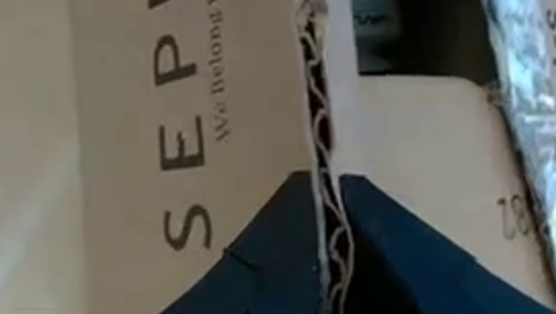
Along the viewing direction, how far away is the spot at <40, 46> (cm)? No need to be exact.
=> 22
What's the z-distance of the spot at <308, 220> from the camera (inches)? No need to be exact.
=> 3
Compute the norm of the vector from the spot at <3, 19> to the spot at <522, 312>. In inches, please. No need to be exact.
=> 8
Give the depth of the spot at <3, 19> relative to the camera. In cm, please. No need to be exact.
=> 22
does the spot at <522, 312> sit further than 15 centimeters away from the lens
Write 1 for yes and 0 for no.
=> 0
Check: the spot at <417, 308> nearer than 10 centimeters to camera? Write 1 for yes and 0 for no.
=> 1
